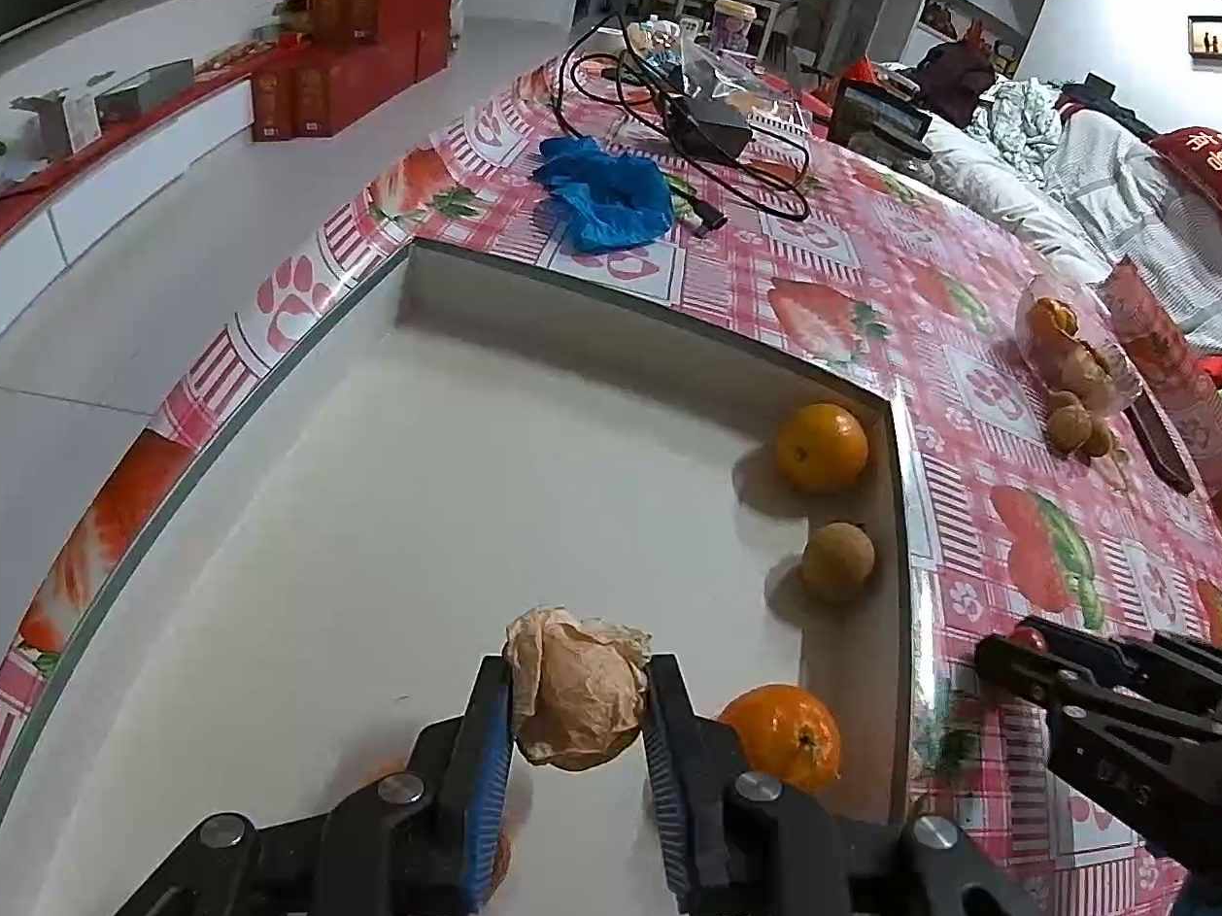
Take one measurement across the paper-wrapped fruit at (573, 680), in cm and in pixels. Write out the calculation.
Real span: about 2.9 cm
Endpoints: (563, 770), (580, 618)
Apparent span = sqrt((580 - 563)^2 + (770 - 618)^2) = 153 px
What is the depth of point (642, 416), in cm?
22.6
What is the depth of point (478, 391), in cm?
22.0
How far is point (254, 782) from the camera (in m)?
0.129
